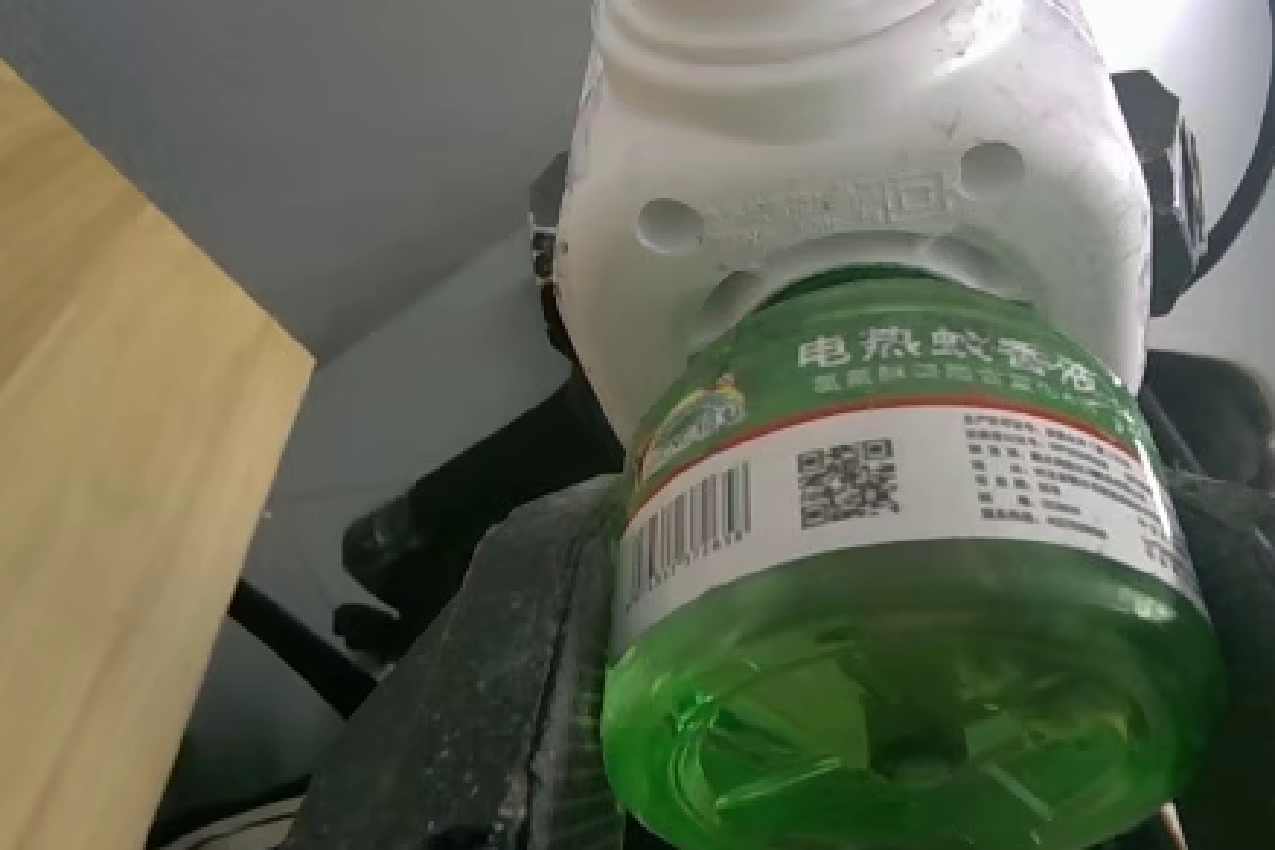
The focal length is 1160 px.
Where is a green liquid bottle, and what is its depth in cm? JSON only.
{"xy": [915, 641], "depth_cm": 6.5}
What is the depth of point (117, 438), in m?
0.399
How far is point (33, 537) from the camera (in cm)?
34.5
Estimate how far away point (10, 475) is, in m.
0.350
